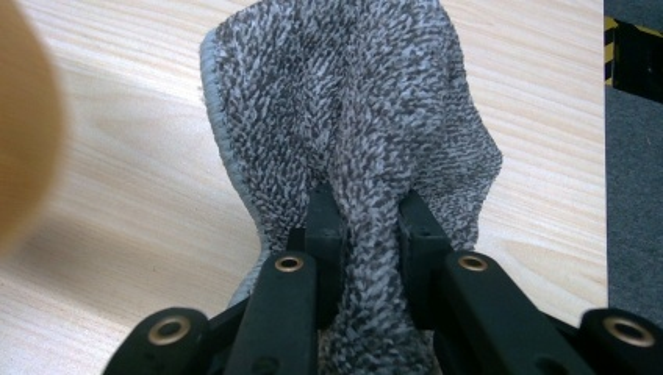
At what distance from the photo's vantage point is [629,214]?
3.069 feet

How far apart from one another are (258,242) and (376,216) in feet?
0.356

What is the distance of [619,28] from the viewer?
1177 mm

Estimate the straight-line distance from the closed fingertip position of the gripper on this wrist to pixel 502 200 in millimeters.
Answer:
125

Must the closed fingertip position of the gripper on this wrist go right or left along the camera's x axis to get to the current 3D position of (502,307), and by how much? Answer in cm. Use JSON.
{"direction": "right", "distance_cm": 2.0}

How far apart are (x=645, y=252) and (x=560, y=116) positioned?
0.976m

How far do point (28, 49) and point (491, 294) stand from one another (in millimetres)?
294

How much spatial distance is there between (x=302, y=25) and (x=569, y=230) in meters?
0.190

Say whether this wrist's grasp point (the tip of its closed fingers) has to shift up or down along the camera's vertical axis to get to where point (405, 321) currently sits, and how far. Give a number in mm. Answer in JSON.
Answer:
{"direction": "down", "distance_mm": 24}

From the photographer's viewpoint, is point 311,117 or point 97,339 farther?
point 97,339

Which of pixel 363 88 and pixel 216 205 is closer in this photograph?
pixel 363 88

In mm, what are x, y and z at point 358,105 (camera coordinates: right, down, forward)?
(7, -22, 90)

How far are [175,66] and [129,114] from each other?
0.146ft

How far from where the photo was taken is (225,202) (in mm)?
185

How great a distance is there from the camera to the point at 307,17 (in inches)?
3.52

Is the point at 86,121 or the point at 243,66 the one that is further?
the point at 86,121

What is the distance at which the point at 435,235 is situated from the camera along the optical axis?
0.075m

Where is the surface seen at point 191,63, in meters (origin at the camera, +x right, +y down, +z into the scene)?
(-0.092, -0.082, 0.223)

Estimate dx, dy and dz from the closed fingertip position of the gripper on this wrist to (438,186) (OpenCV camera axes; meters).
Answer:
(0.030, -0.007, 0.011)

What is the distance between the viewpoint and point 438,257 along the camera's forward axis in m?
0.075

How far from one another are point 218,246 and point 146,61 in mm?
137

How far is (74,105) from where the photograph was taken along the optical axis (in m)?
0.204

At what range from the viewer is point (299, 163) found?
98 mm

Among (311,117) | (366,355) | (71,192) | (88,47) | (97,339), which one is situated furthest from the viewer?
(88,47)

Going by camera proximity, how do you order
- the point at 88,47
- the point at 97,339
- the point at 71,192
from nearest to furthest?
the point at 97,339
the point at 71,192
the point at 88,47

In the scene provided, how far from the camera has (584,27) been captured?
0.873ft

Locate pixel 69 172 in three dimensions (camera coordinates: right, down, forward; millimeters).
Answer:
(-144, -8, 186)
